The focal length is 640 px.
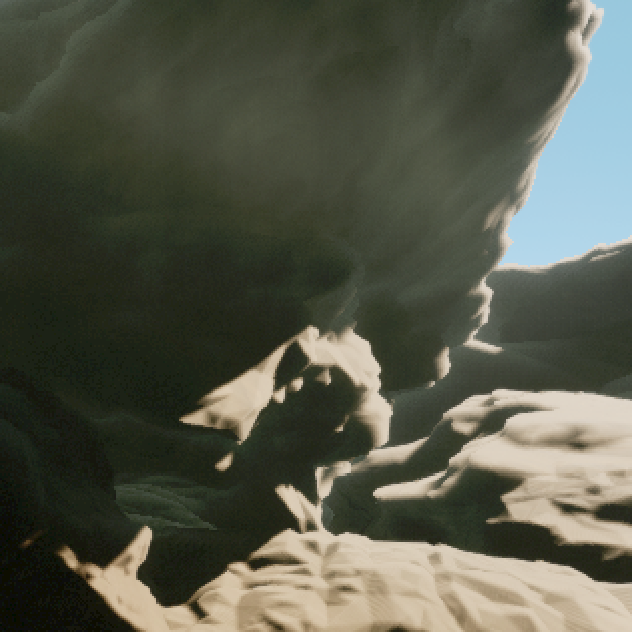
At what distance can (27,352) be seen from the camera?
1536 centimetres

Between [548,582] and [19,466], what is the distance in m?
12.6

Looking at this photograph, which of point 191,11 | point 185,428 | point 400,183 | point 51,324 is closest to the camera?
point 185,428

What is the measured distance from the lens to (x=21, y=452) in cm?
1121

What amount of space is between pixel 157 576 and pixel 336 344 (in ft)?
31.9

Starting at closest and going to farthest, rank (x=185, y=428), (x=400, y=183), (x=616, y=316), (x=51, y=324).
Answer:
(x=185, y=428)
(x=51, y=324)
(x=400, y=183)
(x=616, y=316)

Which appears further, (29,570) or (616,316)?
(616,316)

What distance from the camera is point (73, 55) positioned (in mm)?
23865

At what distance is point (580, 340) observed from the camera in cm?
5094

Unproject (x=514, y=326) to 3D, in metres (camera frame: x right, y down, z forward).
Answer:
(15.95, 1.35, 57.91)

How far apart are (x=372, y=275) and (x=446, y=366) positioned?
22.7 ft

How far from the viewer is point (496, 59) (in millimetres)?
28127

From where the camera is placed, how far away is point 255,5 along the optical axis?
2229cm

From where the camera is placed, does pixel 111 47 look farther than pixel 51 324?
Yes

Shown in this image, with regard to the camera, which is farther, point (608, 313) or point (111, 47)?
point (608, 313)

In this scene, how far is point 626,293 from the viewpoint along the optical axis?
52.0 m

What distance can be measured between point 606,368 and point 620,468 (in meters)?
26.8

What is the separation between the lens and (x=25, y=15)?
39964 millimetres

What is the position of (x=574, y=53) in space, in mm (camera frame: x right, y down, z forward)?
(9729, -9953, 29571)

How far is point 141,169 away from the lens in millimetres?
22456

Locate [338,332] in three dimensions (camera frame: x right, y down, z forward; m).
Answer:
(0.63, 0.68, 23.04)

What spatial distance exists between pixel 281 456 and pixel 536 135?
19.0 metres

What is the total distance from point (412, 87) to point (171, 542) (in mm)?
18912
